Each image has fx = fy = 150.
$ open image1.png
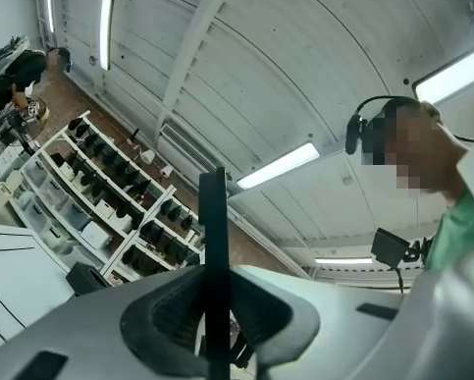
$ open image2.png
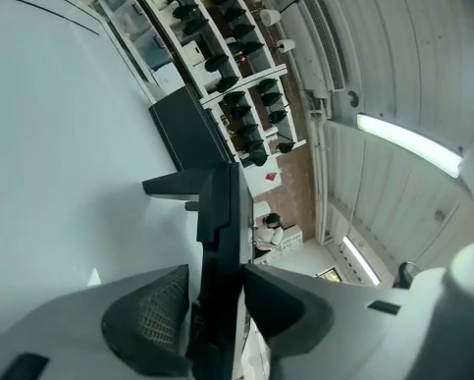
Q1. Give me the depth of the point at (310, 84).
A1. 2.06 metres

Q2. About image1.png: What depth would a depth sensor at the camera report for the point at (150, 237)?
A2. 1.88 metres

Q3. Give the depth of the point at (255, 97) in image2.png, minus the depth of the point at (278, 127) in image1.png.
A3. 0.37 metres

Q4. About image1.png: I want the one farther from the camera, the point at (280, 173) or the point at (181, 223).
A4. the point at (181, 223)

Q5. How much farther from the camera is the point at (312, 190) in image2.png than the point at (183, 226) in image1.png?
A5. 1.53 metres

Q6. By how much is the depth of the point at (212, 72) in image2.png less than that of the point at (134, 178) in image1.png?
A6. 0.54 metres

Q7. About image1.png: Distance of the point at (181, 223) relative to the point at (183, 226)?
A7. 0.06 metres

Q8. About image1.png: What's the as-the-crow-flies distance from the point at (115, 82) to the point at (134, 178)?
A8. 2.56 metres

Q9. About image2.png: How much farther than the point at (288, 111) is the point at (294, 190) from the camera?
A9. 1.74 metres

